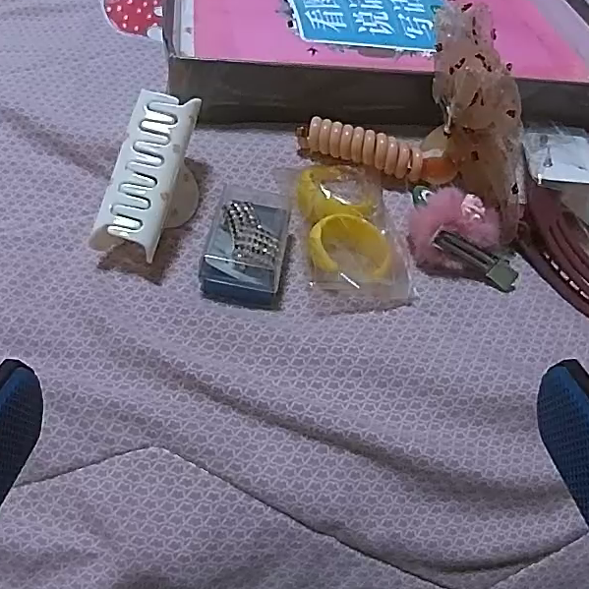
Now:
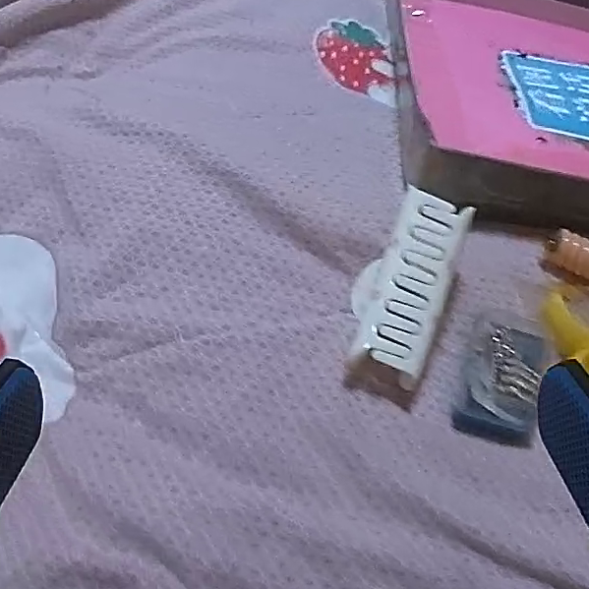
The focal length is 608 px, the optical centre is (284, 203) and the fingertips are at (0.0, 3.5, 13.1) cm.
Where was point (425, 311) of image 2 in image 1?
[154, 189]
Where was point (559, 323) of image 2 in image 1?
[308, 197]
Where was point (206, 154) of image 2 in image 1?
out of view
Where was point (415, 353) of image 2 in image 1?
[146, 225]
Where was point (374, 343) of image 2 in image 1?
[108, 220]
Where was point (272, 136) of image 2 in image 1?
[55, 79]
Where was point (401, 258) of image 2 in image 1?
[132, 147]
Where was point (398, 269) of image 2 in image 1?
[130, 157]
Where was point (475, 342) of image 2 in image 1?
[218, 219]
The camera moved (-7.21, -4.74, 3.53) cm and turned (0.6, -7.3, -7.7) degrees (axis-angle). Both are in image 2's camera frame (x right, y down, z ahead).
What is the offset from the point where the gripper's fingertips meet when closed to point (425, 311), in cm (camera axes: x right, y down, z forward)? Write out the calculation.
Match in image 1: (154, 189)
Lens distortion: small
Without the rotation = (154, 189) rotated by (-0.6, 7.3, 7.7) degrees = (236, 184)
Shift in x = 236 - 425 = -189 px
Pixels from centre = 236 - 284 = -48 px
Depth = (focal length * move right - pixels from centre * move ahead) / shift = (608 * (-7.21) - (-48) * 3.53) / (-189) = (-4383.68 - (-169.44)) / (-189) = -4214.24 / (-189) = 22.3 cm
Right of the camera ~ 5.3 cm
Down from the camera ~ 4.1 cm
Offset = (right, down, depth) - fingertips = (5.3, 4.1, 22.3) - (0.0, 3.5, 13.1) = (5.3, 0.6, 9.2) cm
Between the fingers? no
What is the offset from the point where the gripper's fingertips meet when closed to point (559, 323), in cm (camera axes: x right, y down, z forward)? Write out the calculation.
Match in image 1: (308, 197)
Lens distortion: too large to triangulate
Estimated depth ~ 23.7 cm
Right of the camera ~ 11.7 cm
Down from the camera ~ 5.1 cm
Offset = (right, down, depth) - fingertips = (11.7, 5.1, 23.7) - (0.0, 3.5, 13.1) = (11.7, 1.6, 10.6) cm
Between the fingers? no
